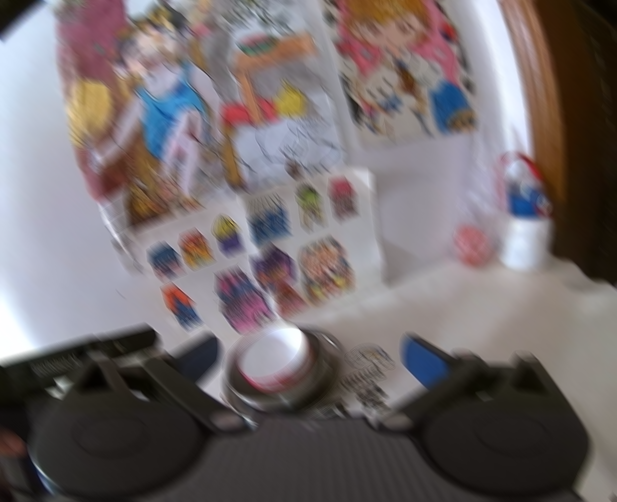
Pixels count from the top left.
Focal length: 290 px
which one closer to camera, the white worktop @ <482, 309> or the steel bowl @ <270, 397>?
The steel bowl.

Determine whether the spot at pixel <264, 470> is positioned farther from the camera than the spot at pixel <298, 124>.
No.

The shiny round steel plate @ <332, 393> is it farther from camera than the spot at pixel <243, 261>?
No.

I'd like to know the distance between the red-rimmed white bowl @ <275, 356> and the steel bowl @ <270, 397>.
1.9 in.

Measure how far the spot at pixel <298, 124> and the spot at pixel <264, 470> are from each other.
15.4 in.

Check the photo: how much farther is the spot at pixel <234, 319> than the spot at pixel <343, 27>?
6.0 in.

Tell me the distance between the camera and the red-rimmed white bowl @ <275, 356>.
12.4 in.

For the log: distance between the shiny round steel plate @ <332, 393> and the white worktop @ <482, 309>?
10.2 in.

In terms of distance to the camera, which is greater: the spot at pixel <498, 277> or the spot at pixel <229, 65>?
The spot at pixel <498, 277>.

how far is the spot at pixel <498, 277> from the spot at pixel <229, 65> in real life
20.7 in.

